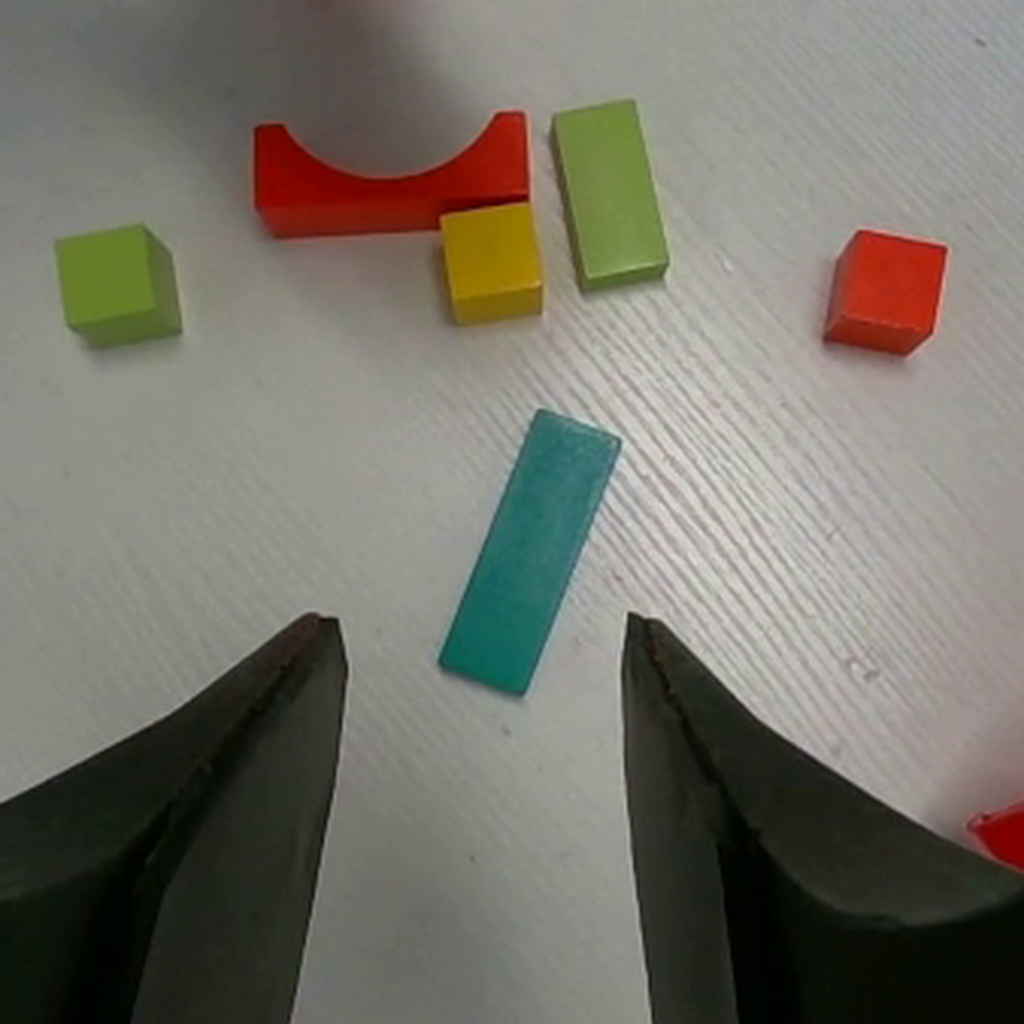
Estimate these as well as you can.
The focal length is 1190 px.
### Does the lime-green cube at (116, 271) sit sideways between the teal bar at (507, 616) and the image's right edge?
no

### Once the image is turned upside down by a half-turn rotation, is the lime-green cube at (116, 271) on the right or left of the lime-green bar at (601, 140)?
right

